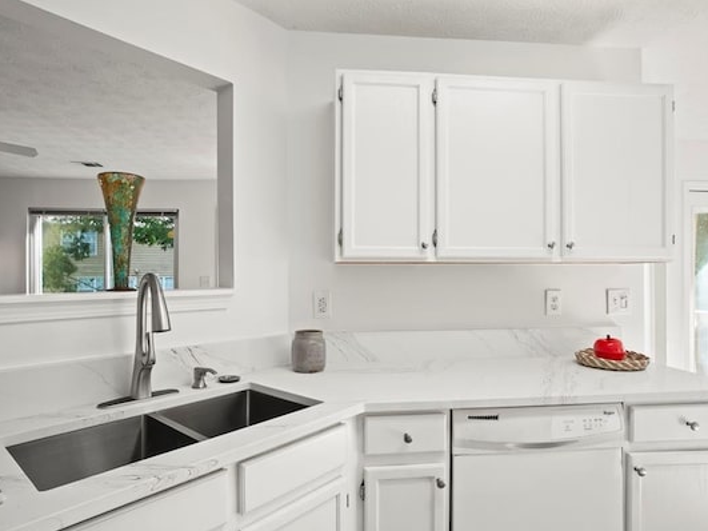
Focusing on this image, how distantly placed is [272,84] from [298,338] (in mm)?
1085

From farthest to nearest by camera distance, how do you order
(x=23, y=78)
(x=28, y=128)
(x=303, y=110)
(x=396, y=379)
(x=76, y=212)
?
(x=76, y=212), (x=28, y=128), (x=23, y=78), (x=303, y=110), (x=396, y=379)

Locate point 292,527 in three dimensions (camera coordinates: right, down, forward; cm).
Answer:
(-16, 70, 122)

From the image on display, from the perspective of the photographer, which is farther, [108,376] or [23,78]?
[23,78]

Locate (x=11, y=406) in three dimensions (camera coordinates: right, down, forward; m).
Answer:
(-0.92, 0.38, 1.21)

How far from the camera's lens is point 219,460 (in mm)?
1027

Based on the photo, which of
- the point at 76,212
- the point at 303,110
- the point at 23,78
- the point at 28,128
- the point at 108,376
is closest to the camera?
the point at 108,376

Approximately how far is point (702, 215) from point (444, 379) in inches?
141

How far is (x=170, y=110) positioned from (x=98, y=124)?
0.72 meters

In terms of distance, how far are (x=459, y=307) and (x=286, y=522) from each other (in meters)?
1.28

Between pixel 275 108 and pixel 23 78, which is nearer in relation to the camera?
pixel 275 108

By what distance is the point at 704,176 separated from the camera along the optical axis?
4008 mm

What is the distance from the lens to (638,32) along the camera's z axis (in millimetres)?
2148

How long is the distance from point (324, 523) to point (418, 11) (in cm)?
193

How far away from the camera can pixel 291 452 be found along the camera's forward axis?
1.21m

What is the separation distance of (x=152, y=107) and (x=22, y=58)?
32.5 inches

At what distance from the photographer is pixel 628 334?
2324mm

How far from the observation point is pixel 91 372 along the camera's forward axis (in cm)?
138

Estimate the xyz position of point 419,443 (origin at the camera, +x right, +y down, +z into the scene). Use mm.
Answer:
(203, 558, 1454)

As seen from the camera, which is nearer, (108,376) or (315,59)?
(108,376)

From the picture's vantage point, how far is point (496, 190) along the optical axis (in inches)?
73.7

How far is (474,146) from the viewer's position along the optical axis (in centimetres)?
186

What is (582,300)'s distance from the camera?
228 cm
